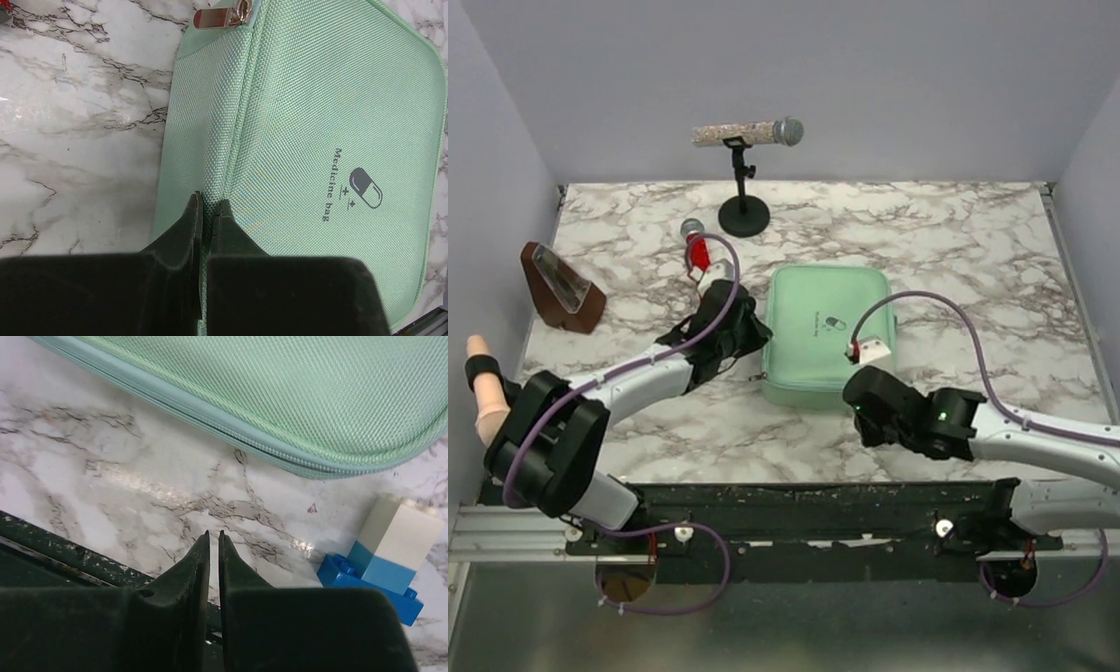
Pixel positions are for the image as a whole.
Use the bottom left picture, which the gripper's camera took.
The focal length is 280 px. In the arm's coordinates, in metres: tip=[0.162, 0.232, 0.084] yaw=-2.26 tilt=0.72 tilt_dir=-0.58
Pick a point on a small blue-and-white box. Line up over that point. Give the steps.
Small blue-and-white box: at (392, 557)
Where the gripper would land: (227, 516)
Gap right in the image ≈ 0.113 m
Gap up in the image ≈ -0.021 m
Image right, in the arm's axes = (cos(yaw), sin(yaw)) = (cos(-2.26), sin(-2.26)) = (-0.636, -0.772)
Image up, in the arm's axes = (-sin(yaw), cos(yaw)) = (0.772, -0.636)
Move = gap right × image right + gap up × image up = 0.113 × (-0.636, -0.772) + (-0.021) × (0.772, -0.636) = (-0.088, -0.074) m
New position = tip + move = (0.162, 0.232) + (-0.088, -0.074) = (0.074, 0.158) m
Distance to move = √((-0.088)² + (-0.074)²) = 0.115 m
Already lined up (within 0.02 m)? 0.115 ≥ 0.02, so no
